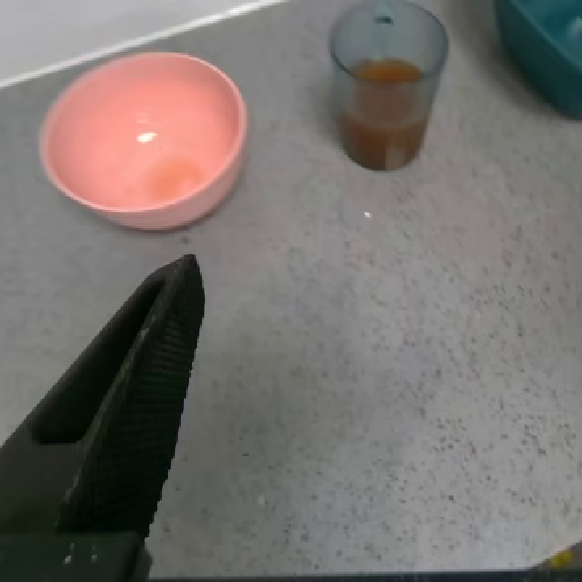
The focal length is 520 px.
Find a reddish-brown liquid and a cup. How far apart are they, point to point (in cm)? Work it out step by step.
Reddish-brown liquid: at (385, 115), depth ≈ 38.2 cm
Cup: at (388, 42), depth ≈ 39.9 cm
Offset across the image ≈ 6.2 cm
Depth offset = 39.9 - 38.2 = 1.7 cm
Total distance = sqrt(offset across the image^2 + depth offset^2) = sqrt(6.2^2 + 1.7^2) = 6.4 cm
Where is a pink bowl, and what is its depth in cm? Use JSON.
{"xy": [144, 130], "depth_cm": 43.1}
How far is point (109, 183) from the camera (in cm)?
41.4
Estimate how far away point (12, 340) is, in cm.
38.9
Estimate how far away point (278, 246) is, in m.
0.42
